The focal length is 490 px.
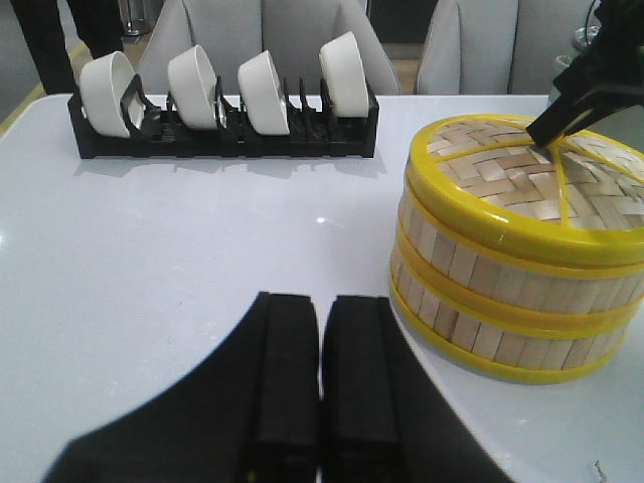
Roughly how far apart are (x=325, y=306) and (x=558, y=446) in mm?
215

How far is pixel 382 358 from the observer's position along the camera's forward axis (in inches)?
3.44

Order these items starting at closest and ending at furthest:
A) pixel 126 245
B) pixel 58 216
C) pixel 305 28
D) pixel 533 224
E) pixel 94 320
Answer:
pixel 533 224 < pixel 94 320 < pixel 126 245 < pixel 58 216 < pixel 305 28

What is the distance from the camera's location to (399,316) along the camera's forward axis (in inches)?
18.09

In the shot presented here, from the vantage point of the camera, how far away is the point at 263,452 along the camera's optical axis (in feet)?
0.225

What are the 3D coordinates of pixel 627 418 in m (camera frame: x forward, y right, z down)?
(0.386, 0.237, 0.155)

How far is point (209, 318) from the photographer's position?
44.5cm

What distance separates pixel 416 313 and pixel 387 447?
380mm

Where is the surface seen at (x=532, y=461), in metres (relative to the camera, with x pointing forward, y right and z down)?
(0.355, 0.150, 0.173)

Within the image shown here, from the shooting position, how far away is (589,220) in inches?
13.61

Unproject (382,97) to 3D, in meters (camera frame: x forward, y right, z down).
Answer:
(0.891, 0.108, -0.220)

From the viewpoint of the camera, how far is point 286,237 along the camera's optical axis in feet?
1.806

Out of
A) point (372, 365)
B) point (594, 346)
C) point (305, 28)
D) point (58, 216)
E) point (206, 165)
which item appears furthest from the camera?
point (305, 28)

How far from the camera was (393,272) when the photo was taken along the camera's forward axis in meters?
0.474

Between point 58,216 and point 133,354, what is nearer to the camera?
point 133,354

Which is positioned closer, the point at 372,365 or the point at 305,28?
the point at 372,365

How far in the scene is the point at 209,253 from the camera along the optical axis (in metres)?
0.521

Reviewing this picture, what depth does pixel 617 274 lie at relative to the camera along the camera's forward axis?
13.53 inches

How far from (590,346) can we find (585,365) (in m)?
0.024

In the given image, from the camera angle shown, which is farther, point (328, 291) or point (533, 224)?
point (328, 291)

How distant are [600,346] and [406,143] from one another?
427mm

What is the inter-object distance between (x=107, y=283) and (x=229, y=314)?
0.420 feet
